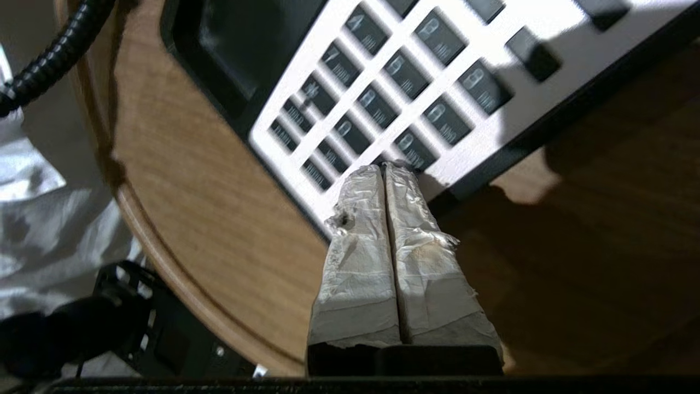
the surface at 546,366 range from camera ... 154 millimeters
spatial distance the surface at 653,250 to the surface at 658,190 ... 23 millimeters
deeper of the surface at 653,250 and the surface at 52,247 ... The surface at 52,247
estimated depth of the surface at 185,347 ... 485 millimeters
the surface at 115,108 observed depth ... 242 millimeters
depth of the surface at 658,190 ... 119 millimeters
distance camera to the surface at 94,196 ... 597 millimeters
